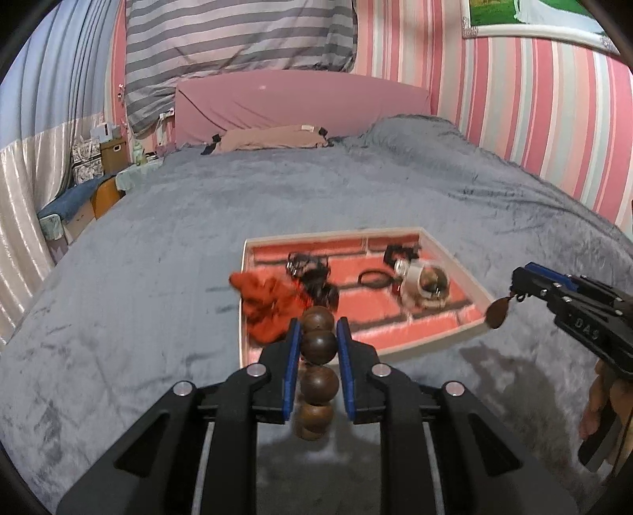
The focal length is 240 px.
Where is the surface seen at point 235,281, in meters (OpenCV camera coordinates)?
(-0.090, 0.024, 0.257)

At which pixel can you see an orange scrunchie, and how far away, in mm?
(269, 301), 254 mm

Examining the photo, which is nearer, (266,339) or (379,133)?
(266,339)

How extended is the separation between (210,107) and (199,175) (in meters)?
0.952

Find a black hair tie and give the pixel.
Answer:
(374, 278)

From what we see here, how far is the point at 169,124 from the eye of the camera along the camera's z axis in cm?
138.8

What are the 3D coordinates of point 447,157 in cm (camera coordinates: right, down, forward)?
(55.1, -43.3, 86.5)

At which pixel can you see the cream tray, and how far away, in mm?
(435, 341), 234 mm

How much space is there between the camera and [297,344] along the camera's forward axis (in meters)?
0.100

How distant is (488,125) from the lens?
3.615 ft

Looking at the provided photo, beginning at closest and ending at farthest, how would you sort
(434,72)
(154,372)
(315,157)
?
(154,372) → (315,157) → (434,72)

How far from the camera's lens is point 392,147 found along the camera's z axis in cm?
121.3

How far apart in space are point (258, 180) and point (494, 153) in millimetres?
1416

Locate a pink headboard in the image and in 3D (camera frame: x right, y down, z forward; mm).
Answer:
(301, 107), at (-113, -1061, 1463)

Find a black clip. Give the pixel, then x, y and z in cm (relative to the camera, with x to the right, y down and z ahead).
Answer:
(313, 277), at (-0.5, 2.3, 30.8)

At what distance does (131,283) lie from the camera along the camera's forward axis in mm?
322

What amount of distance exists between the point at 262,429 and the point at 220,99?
1.818 meters

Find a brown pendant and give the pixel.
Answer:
(497,313)

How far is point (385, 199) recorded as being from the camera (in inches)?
25.70

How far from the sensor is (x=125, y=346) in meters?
0.225

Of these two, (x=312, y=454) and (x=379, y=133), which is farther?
(x=379, y=133)

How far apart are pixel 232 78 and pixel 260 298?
5.728 ft

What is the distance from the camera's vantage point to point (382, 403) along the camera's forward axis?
0.205ft
